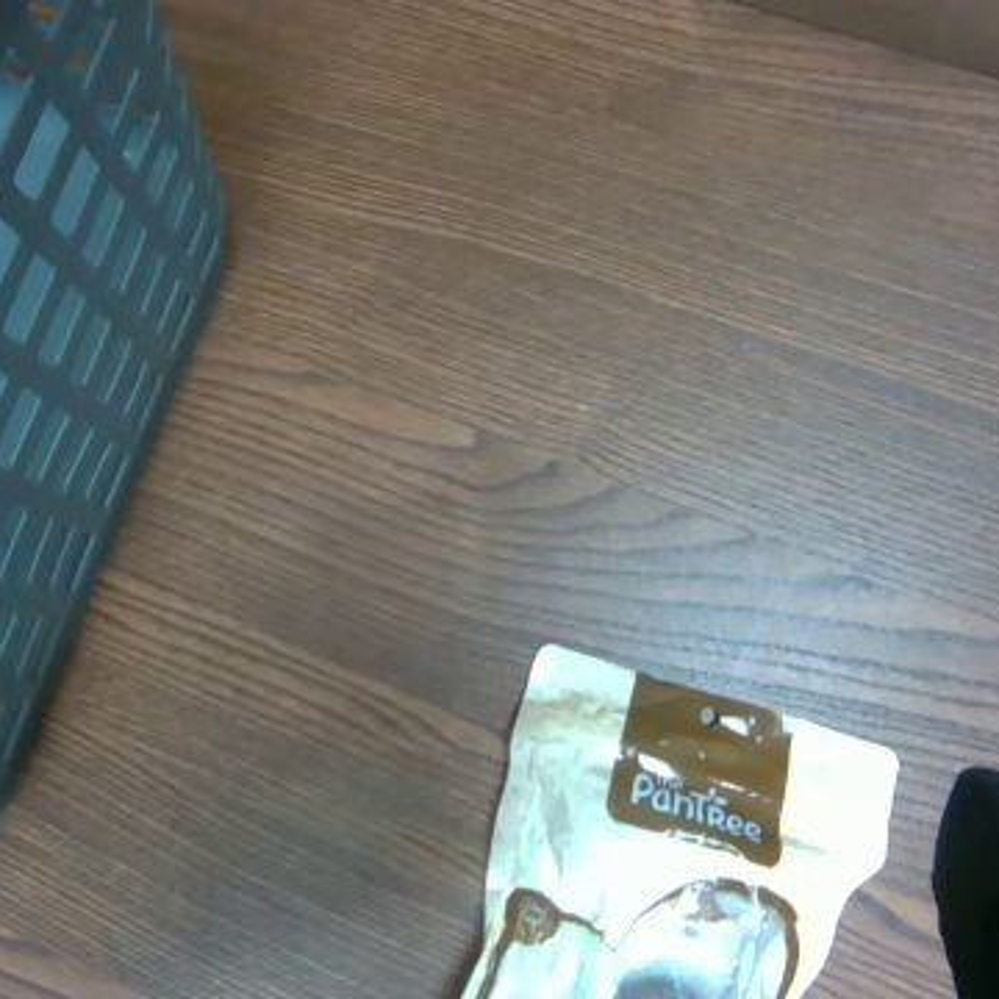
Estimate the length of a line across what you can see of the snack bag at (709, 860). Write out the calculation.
Actual size ≈ 14.8 cm
Opposite edges: (496, 819), (853, 889)
Size in pixels = √((853 - 496)² + (889 - 819)²) = 364 px
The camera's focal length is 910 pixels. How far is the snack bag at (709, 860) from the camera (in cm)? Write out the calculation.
Distance = focal length × actual size / size in pixels = 910 × 14.8 / 364 = 37.0 cm
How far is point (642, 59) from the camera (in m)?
0.450
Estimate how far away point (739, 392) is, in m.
0.414
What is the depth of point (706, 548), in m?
0.402
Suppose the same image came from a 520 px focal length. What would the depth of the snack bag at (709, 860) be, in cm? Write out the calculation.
Distance = focal length × actual size / size in pixels = 520 × 14.8 / 364 = 21.1 cm
